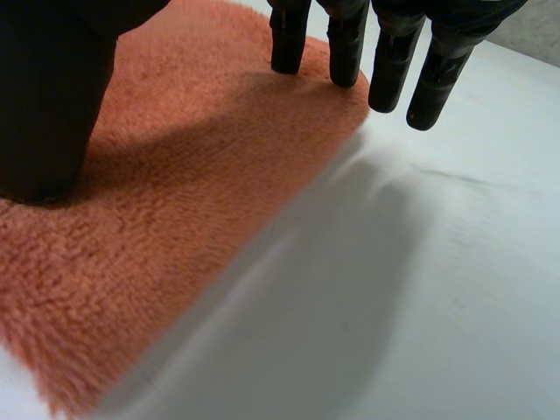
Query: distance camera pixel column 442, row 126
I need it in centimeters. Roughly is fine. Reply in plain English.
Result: The distance between the lens and pixel column 442, row 126 is 26 cm.
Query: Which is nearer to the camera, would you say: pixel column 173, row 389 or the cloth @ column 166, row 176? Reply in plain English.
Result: The nearer to the camera, of pixel column 173, row 389 and the cloth @ column 166, row 176, is pixel column 173, row 389.
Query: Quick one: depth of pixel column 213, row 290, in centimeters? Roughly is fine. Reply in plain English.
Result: Looking through the camera, pixel column 213, row 290 is about 12 cm away.
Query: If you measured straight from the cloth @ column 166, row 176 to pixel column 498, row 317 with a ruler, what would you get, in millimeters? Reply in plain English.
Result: The 3D distance between the cloth @ column 166, row 176 and pixel column 498, row 317 comes to 146 mm.
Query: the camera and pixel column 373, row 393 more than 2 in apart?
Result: yep
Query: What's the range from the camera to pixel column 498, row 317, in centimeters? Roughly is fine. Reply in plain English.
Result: Pixel column 498, row 317 lies at roughly 14 cm from the camera.
